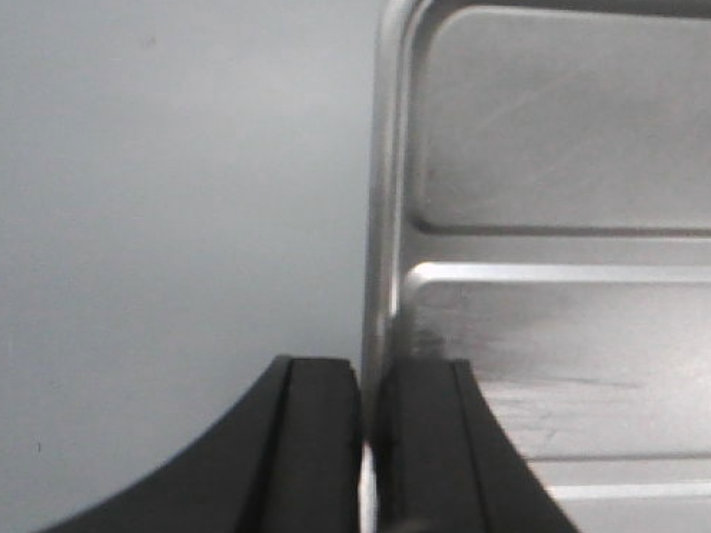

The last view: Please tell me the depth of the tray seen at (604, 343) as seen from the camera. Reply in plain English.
The tray seen at (604, 343) sits about 14.7 cm away.
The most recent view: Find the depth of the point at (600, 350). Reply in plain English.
Estimated at 14.7 cm.
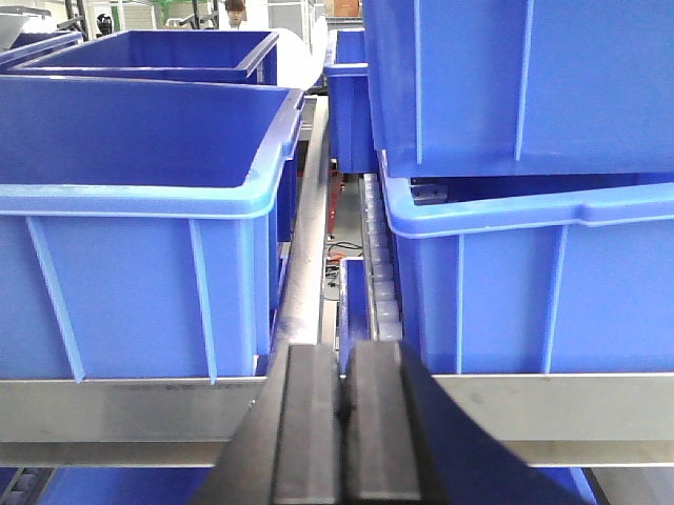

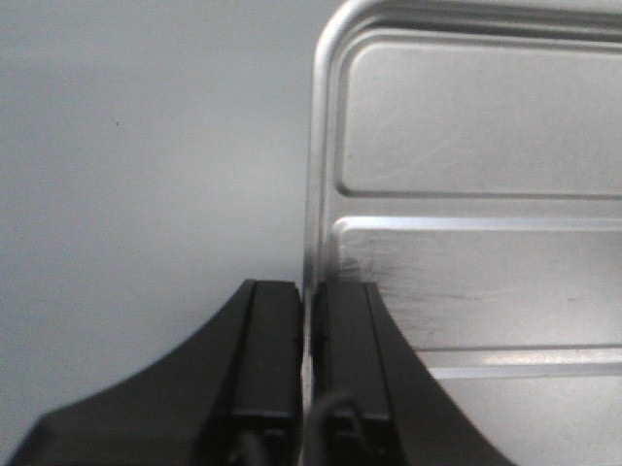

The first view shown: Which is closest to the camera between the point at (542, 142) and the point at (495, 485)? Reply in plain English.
It's the point at (495, 485).
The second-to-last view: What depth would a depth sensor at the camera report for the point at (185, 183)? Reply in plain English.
It's roughly 64.5 cm from the lens.
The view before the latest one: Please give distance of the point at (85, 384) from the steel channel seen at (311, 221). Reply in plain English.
30.4 cm
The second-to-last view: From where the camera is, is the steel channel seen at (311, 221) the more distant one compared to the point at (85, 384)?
Yes
